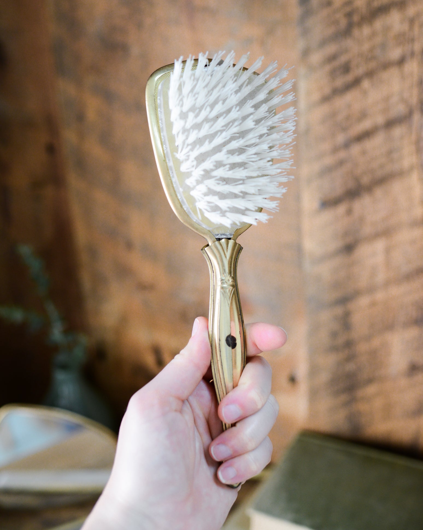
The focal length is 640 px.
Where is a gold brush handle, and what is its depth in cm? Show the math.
Pixel: (225, 317)
Edges: (222, 239), (235, 485)
Size in pixels = sqrt((235 - 222)^2 + (485 - 239)^2) = 246 px
Real size: about 13.1 cm
Distance from the camera = focal length * real size / size in pixels = 640 * 13.1 / 246 = 34.1 cm
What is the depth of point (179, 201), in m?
0.346
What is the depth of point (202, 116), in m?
0.331
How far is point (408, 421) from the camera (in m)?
0.500
